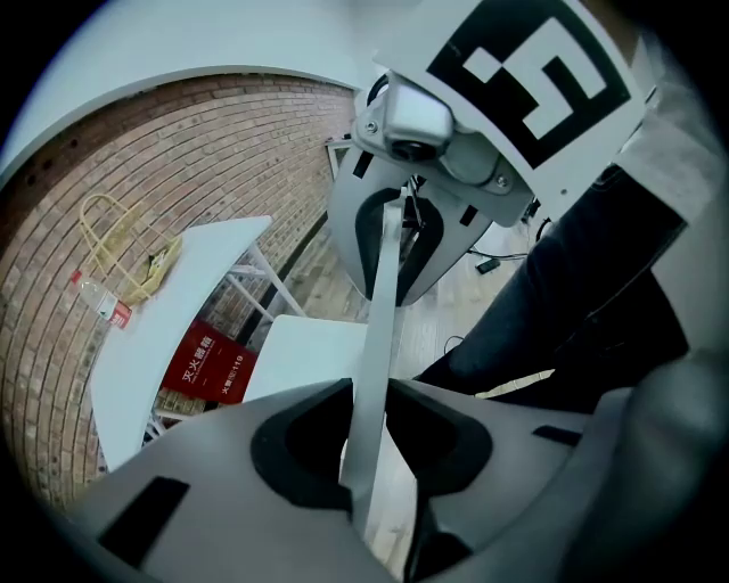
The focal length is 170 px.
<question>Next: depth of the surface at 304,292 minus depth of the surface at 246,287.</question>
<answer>Approximately 22.4 cm.</answer>
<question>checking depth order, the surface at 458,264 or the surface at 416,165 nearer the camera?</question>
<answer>The surface at 416,165.</answer>
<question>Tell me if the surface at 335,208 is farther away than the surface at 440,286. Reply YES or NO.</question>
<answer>NO.</answer>
